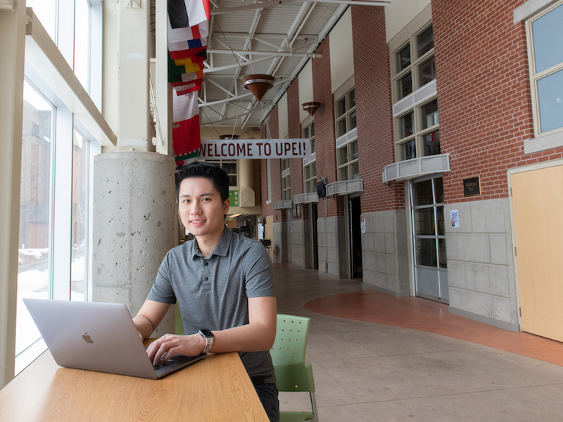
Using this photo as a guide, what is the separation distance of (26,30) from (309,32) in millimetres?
11203

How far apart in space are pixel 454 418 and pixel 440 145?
16.0 feet

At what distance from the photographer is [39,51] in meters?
2.27

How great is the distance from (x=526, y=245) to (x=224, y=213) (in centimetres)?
479

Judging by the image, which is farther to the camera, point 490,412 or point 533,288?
point 533,288

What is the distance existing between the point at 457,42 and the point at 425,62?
1.22m

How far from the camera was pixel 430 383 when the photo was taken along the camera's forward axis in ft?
12.1

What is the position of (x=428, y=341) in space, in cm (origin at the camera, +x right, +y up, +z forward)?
(176, -156, 502)

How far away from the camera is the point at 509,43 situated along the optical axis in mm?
5384

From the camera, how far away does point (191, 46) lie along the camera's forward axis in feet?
16.5

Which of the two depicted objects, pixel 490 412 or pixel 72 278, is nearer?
pixel 490 412

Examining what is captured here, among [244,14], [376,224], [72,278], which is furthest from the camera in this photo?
[244,14]

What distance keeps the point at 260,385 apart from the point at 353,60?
9632 millimetres

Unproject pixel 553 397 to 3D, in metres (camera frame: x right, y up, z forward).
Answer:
(2.13, -1.46, 3.32)

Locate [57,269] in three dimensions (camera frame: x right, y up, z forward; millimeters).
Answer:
(-2079, -544, 3810)

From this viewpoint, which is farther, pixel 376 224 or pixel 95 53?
pixel 376 224

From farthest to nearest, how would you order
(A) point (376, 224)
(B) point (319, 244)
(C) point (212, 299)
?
(B) point (319, 244) > (A) point (376, 224) > (C) point (212, 299)

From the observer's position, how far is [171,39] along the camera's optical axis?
4888 millimetres

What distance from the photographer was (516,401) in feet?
10.7

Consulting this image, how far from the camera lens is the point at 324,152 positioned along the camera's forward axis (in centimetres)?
1238

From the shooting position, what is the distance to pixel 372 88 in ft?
29.9

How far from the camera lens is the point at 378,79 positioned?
888 centimetres

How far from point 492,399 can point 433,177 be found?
477 cm
